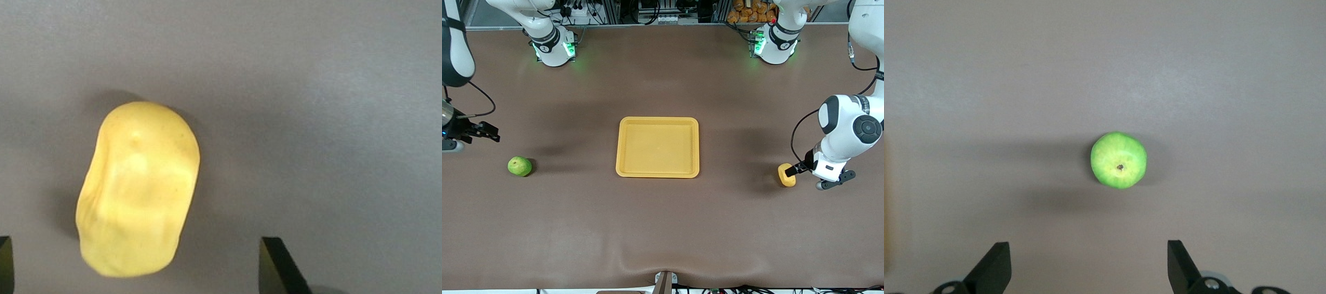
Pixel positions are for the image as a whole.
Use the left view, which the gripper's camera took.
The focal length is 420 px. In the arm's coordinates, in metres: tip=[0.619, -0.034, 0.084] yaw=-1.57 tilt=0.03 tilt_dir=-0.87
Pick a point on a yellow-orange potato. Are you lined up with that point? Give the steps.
Yellow-orange potato: at (137, 188)
Spot straight below the gripper: (138, 250)
Gap right in the image ≈ 0.001 m
Gap up in the image ≈ 0.027 m
Image right, in the arm's axes = (cos(yaw), sin(yaw)) = (cos(-1.57), sin(-1.57)) = (0.001, -1.000)
Image up, in the arm's axes = (-sin(yaw), cos(yaw)) = (1.000, 0.001)
Move = gap right · image right + gap up · image up = 0.001 · (0.001, -1.000) + 0.027 · (1.000, 0.001) = (0.027, -0.001) m
Target = tip + move = (0.619, -0.034) + (0.027, -0.001) = (0.646, -0.035) m
Distance to move = √(0.027² + (-0.001)²) = 0.027 m
Lined up (within 0.02 m)? 0.027 ≥ 0.02, so no
